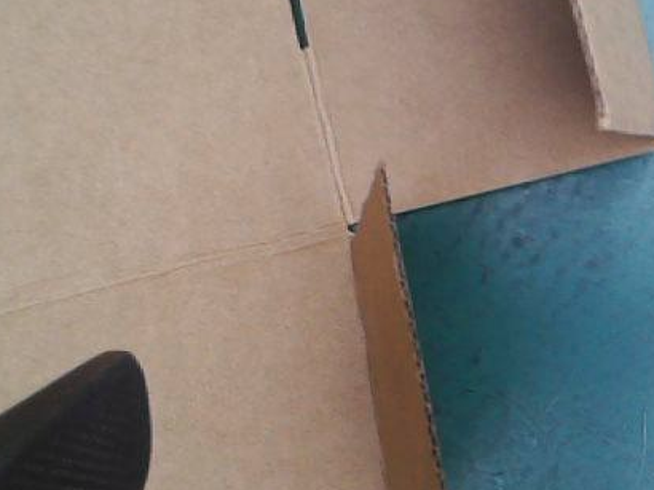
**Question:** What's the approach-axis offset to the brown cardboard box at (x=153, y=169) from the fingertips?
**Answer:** 15.2 cm from the fingertips.

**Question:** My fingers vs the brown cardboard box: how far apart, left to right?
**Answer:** Something like 9.9 cm left.

